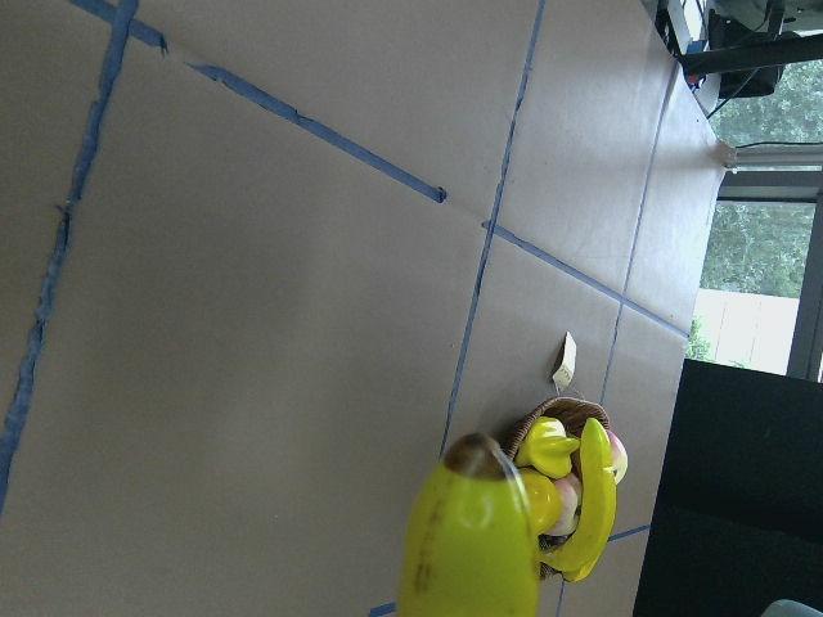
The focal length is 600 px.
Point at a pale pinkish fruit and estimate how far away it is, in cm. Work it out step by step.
Pixel: (570, 489)
Opposite edges: (561, 535), (568, 475)
Size in pixels = √((568 − 561)² + (535 − 475)²) = 60 px
Actual size ≈ 6.9 cm
Depth = focal length × actual size / size in pixels = 600 × 6.9 / 60 = 69.0 cm
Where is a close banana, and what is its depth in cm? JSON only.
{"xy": [575, 555], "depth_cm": 69.8}
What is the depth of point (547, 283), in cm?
74.2
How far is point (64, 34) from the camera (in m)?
0.306
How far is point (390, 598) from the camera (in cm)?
58.3
